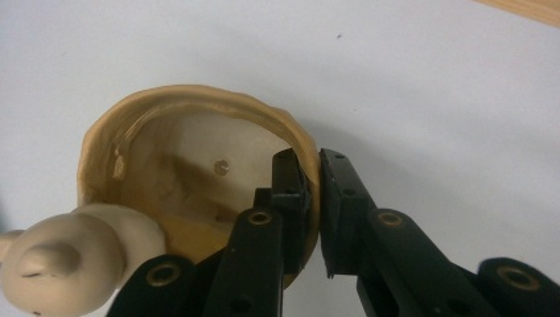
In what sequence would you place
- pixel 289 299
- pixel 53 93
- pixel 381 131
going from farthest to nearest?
pixel 53 93, pixel 381 131, pixel 289 299

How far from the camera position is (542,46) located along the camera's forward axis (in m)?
0.182

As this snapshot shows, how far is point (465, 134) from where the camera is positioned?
171 mm

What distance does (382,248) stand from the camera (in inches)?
2.45

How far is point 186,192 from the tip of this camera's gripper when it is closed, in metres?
0.047

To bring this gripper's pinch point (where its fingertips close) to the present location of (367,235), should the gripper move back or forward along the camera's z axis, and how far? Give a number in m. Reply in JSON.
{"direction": "back", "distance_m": 0.042}

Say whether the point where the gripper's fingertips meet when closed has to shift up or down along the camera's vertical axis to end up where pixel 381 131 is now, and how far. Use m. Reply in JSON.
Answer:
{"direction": "up", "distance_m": 0.023}

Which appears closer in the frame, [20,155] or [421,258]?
[421,258]

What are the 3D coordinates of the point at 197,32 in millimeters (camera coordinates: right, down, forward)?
(-58, -89, 202)

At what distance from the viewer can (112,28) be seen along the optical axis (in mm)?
208

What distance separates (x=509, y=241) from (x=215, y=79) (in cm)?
19.7

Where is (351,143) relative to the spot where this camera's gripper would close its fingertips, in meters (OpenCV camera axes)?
(0.035, -0.016, 0.062)

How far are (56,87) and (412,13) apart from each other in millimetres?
251

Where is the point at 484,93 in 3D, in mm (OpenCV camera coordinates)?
(127, -40, 177)

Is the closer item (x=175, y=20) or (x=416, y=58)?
(x=416, y=58)

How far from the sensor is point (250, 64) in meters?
0.193

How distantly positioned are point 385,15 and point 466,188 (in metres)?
0.125

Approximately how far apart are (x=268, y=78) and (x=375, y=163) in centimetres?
8.7

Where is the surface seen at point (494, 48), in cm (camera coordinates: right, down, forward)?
(13.9, -7.1, 18.4)

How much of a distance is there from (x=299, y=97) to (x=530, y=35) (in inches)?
6.09

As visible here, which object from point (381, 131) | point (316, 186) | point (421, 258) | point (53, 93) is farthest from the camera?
point (53, 93)

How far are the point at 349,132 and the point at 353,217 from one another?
0.109 metres

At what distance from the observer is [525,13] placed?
0.627 ft

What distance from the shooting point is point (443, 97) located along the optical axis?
178 millimetres

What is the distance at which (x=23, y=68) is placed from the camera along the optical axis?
20.4 centimetres

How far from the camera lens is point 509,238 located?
15.5cm

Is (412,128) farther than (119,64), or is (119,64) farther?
(119,64)
